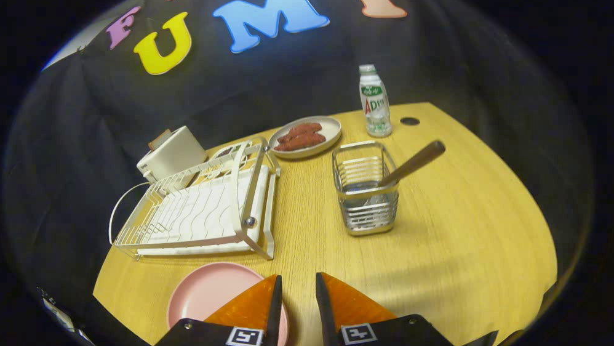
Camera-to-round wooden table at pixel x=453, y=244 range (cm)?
It's about 19.4 cm away.
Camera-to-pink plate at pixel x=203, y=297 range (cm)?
It's about 21.7 cm away.
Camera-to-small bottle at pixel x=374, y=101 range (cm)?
It's about 40.5 cm away.
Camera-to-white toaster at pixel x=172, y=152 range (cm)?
It's about 51.8 cm away.
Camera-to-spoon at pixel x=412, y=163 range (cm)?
It's about 16.5 cm away.
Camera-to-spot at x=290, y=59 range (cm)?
It's about 56.8 cm away.
